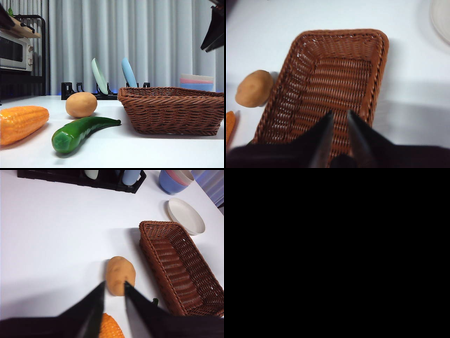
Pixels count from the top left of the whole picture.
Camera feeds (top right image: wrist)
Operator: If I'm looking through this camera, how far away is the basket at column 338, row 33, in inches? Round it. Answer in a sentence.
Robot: The basket at column 338, row 33 is at a depth of 11 inches.
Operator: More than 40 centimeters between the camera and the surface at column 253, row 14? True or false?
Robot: true
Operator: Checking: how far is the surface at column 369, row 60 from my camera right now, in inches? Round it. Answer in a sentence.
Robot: Seen from the camera, the surface at column 369, row 60 lies at a depth of 13 inches.
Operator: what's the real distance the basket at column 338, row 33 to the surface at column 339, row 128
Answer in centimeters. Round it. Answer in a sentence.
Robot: As the crow flies, the basket at column 338, row 33 to the surface at column 339, row 128 is 17 centimeters.
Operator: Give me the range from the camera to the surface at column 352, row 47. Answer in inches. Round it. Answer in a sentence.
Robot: Seen from the camera, the surface at column 352, row 47 lies at a depth of 12 inches.
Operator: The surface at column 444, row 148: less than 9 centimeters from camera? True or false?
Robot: true
